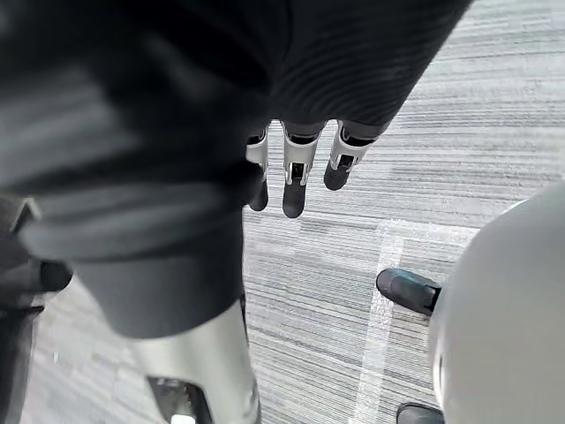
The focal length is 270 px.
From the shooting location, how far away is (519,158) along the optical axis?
47.5 centimetres

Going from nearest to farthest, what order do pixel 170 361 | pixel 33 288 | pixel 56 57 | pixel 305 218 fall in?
pixel 56 57 → pixel 170 361 → pixel 305 218 → pixel 33 288

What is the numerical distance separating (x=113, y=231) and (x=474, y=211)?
592 mm

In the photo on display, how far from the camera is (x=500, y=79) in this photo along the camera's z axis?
51.2 cm

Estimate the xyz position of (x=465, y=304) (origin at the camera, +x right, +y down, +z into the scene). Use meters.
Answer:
(0.120, 0.052, 0.166)

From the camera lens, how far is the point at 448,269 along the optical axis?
48.7 centimetres

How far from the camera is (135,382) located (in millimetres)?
731

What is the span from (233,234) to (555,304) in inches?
6.43

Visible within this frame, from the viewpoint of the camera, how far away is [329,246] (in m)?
0.587

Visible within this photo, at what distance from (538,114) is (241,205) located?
2.196 ft

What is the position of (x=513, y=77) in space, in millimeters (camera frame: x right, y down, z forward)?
(461, -280, 503)

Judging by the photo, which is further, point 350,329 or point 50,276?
point 50,276

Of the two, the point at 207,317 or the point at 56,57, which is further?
the point at 207,317

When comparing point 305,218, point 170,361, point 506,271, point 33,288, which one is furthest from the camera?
point 33,288

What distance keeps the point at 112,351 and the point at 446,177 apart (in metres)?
0.975

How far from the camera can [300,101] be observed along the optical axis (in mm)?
75

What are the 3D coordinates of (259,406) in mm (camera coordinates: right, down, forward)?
(-5, 59, 84)

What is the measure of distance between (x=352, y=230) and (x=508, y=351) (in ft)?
1.449

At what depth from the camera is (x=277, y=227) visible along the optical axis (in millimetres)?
649

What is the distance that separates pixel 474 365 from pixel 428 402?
41.6 centimetres

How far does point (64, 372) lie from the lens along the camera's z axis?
84.6 cm

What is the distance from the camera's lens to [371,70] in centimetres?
6.5

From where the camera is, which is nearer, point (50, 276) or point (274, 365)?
point (274, 365)
